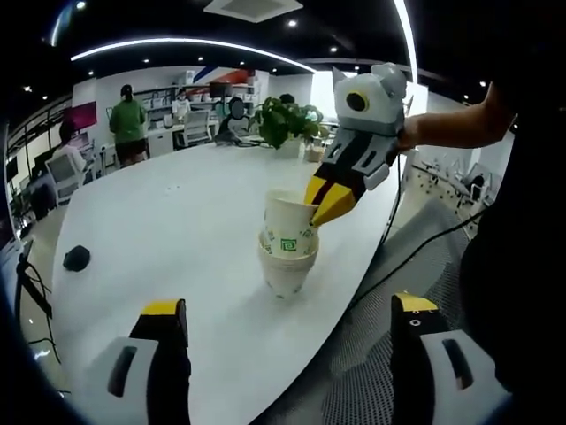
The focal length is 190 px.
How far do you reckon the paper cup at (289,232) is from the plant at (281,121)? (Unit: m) roughly 0.714 metres
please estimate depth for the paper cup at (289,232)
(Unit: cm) roughly 18.7 centimetres
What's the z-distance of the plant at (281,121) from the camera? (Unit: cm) roughly 76.2 centimetres
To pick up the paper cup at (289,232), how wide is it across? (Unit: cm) roughly 4.8 centimetres
